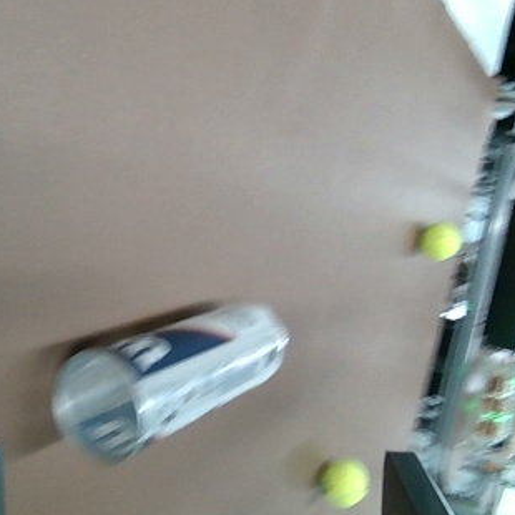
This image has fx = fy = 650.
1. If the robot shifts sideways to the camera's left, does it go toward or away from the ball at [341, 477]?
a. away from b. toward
a
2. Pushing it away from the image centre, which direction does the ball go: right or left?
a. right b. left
a
